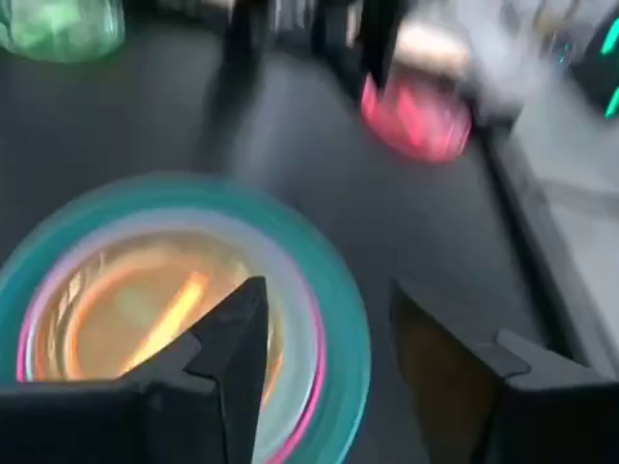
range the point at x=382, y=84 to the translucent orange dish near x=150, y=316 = 295 millimeters
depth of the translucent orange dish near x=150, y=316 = 281 millimeters
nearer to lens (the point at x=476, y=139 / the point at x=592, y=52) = the point at x=476, y=139
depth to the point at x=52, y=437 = 34 millimeters
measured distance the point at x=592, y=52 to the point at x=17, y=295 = 3962 millimeters
